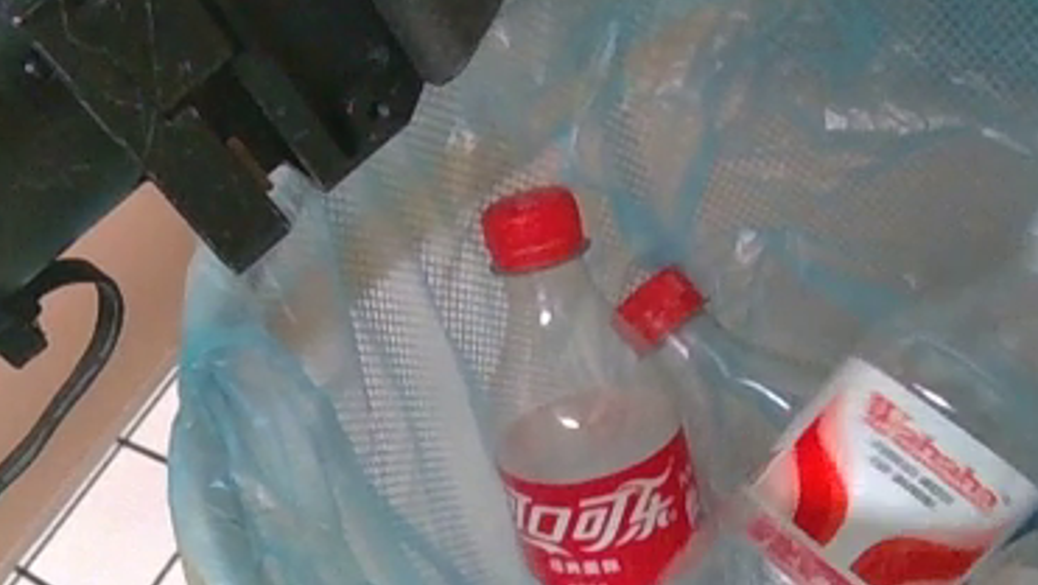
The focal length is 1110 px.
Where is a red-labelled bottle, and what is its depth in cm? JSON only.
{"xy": [591, 440], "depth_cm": 35.3}
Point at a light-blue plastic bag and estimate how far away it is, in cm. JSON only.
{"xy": [809, 82], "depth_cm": 33.1}
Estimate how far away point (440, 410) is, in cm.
33.7
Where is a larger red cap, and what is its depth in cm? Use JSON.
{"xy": [535, 230], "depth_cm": 33.1}
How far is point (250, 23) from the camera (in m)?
0.135
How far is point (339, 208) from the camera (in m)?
0.305
